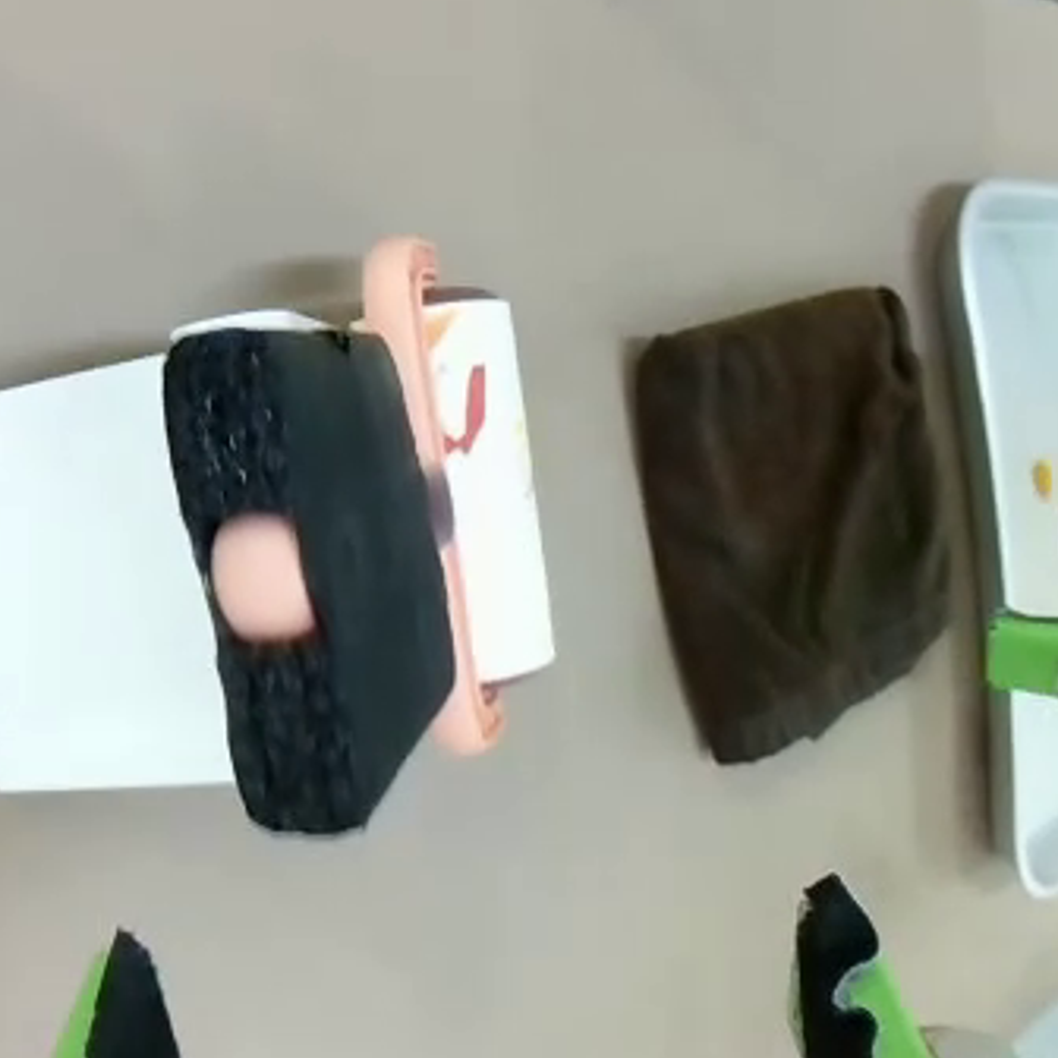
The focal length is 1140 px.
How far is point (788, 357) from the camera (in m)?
0.42
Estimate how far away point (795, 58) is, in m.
0.43
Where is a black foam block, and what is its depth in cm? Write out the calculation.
Location: (284, 420)
Edges: (269, 330), (369, 814)
Apparent size = √((369 − 269)² + (814 − 330)²) = 494 px
True size ≈ 7.7 cm
Distance from the camera = focal length × true size / apparent size = 1140 × 7.7 / 494 = 17.8 cm
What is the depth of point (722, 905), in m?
0.43
